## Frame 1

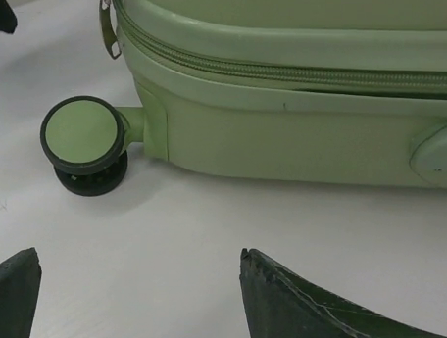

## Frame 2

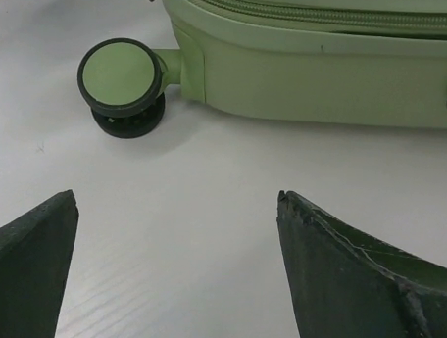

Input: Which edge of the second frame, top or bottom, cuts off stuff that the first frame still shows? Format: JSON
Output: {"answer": "top"}
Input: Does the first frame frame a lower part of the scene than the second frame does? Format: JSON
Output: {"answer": "no"}
